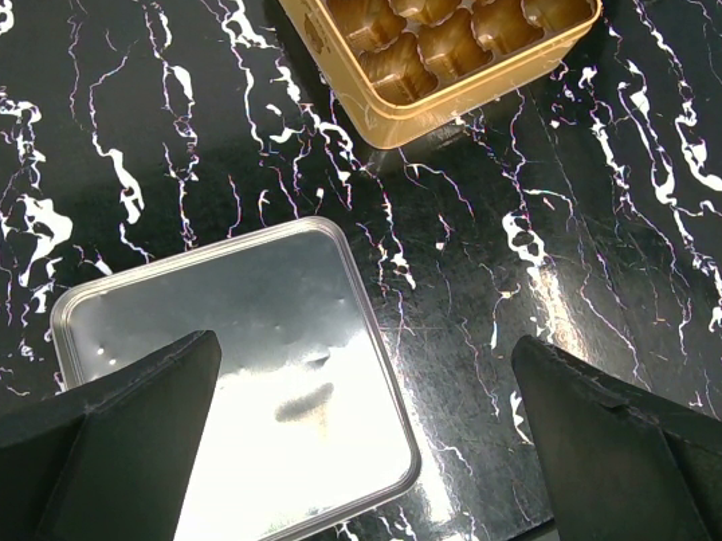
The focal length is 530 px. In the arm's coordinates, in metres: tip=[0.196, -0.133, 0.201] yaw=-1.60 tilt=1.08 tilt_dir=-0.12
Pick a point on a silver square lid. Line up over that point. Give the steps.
Silver square lid: pixel (238, 398)
Going straight down, the gripper lands at: (322, 369)
Error right in the picture ≈ -0.051 m
Error up in the picture ≈ -0.019 m
Picture right, in the arm's axes = (cos(yaw), sin(yaw)) = (cos(-1.60), sin(-1.60)) = (-0.029, -1.000)
Picture up, in the arm's axes = (-sin(yaw), cos(yaw)) = (1.000, -0.029)
Move = error right · picture right + error up · picture up = -0.051 · (-0.029, -1.000) + (-0.019) · (1.000, -0.029) = (-0.018, 0.052) m
Goal = tip + move = (0.196, -0.133) + (-0.018, 0.052) = (0.178, -0.081) m
Distance to move = √((-0.018)² + 0.052²) = 0.055 m
Lined up before moving (within 0.02 m)? 0.055 ≥ 0.02, so no
